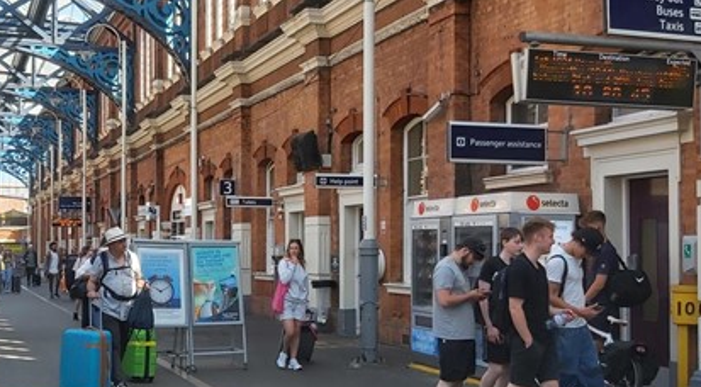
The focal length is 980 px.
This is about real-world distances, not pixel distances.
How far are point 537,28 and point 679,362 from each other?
447cm

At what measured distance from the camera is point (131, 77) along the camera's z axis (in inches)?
1383

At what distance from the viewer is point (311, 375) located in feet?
37.2

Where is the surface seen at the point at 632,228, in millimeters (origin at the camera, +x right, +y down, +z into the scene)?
(2938, 368, 10455)

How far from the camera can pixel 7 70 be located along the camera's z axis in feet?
131

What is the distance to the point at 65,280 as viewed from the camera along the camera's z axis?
84.4ft

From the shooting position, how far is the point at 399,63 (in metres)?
15.1

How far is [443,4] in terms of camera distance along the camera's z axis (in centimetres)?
1325

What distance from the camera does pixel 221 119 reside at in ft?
80.3

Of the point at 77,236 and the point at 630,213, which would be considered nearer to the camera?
the point at 630,213

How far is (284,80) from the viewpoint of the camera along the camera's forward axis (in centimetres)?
2009

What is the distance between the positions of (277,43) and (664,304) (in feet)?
38.3

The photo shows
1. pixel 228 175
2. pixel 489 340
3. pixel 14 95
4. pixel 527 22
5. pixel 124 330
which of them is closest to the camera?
pixel 489 340

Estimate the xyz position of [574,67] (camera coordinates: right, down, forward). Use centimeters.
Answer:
(192, -109, 862)

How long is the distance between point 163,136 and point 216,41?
654cm

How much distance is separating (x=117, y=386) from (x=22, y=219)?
6633 centimetres

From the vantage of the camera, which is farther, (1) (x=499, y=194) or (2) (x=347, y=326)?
(2) (x=347, y=326)

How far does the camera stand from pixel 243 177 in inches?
877

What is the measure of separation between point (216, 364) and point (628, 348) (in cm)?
574

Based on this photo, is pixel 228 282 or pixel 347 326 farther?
pixel 347 326

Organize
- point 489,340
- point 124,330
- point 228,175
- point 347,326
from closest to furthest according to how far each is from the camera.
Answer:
point 489,340
point 124,330
point 347,326
point 228,175

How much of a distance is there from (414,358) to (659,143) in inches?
189

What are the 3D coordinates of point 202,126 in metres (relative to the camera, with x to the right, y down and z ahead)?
(-4.01, -1.82, 26.32)
